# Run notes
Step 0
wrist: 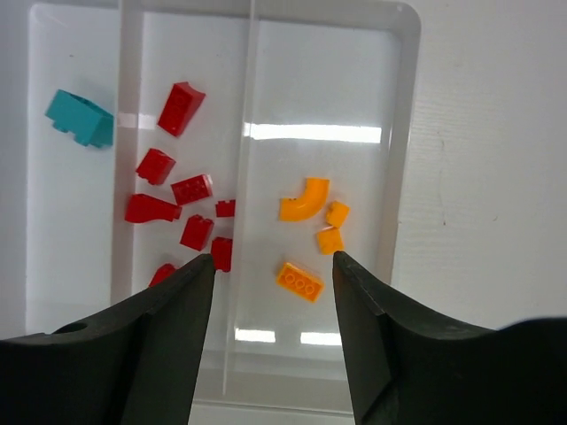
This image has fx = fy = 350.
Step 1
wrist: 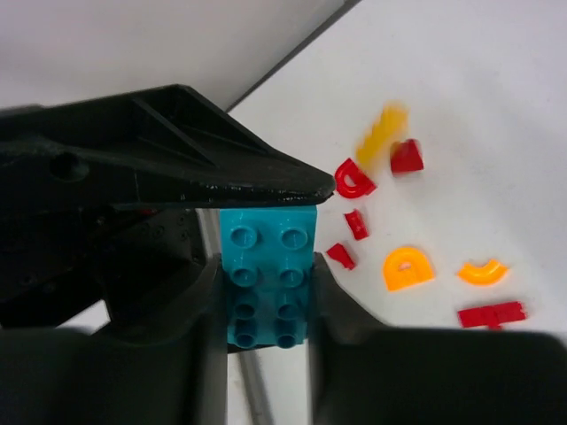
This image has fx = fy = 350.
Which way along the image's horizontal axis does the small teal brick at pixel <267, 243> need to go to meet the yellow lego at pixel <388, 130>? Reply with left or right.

right

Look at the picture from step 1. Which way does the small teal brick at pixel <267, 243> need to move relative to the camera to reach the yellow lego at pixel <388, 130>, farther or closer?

farther

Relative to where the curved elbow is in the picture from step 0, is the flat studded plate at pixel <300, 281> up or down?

down

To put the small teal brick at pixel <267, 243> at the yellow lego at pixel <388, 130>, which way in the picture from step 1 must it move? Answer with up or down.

up

